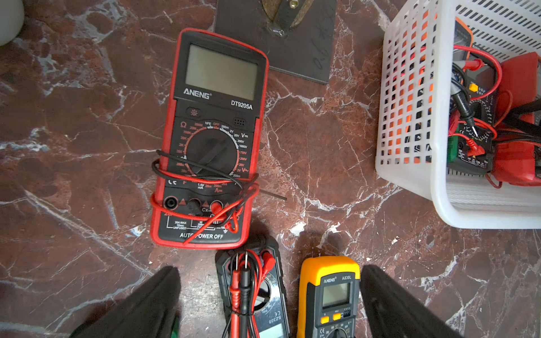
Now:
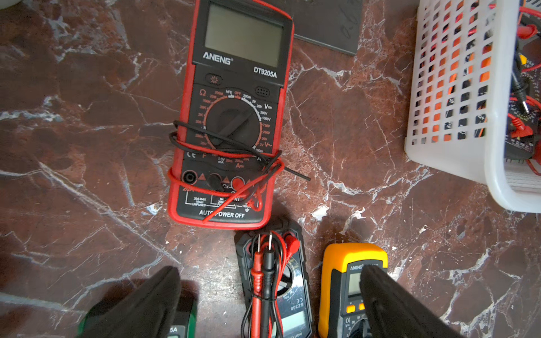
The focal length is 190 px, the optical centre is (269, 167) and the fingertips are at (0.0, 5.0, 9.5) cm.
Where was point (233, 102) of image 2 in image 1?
[212, 132]
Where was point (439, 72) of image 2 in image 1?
[399, 101]
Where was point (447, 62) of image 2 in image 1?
[404, 93]
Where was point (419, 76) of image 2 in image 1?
[385, 102]
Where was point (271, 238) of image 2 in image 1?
[247, 257]
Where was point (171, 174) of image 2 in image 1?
[153, 200]
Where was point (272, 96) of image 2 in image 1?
[248, 125]
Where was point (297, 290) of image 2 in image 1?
[274, 304]
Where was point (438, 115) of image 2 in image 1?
[399, 139]
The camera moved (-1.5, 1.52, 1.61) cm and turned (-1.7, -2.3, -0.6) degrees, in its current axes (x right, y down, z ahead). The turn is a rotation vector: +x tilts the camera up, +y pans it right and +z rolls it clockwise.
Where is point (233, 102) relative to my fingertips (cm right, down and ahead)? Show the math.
In image 1: (212, 132)
Lens distortion: small
Corrected for the turn = (212, 132) rotated by (1.7, 2.3, 0.6) degrees = (220, 126)
Disparity in y = 126 - 102 = 24 px
Pixels from centre = 126 - 167 = -41 px
Depth = (focal length × move down - pixels from centre × move ahead) / disparity = (190 × 1.52 - (-41) × 1.61) / 24 = (288.8 - (-66.01)) / 24 = 354.81 / 24 = 14.8 cm
Right of the camera ≈ -2.8 cm
Down from the camera ≈ -4.8 cm
From the fingertips = (right, down, depth) - fingertips = (-2.8, -4.8, 14.8) - (0.0, 5.0, 9.5) = (-2.8, -9.8, 5.3) cm
If I closed now, would that point be between the fingertips? no
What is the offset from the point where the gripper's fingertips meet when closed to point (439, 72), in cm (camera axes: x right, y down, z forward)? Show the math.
In image 1: (399, 101)
Lens distortion: small
Corrected for the turn = (399, 101) rotated by (1.7, 2.3, 0.6) degrees = (413, 94)
Disparity in x = 413 - 439 = -26 px
Pixels from centre = 413 - 269 = 144 px
Depth = (focal length × move right - pixels from centre × move ahead) / disparity = (190 × (-1.5) - 144 × 1.61) / (-26) = (-285 - 231.84) / (-26) = -516.84 / (-26) = 19.9 cm
Right of the camera ≈ 17.9 cm
Down from the camera ≈ -9.4 cm
From the fingertips = (right, down, depth) - fingertips = (17.9, -9.4, 19.9) - (0.0, 5.0, 9.5) = (17.9, -14.4, 10.4) cm
If I closed now, would that point be between the fingertips? no
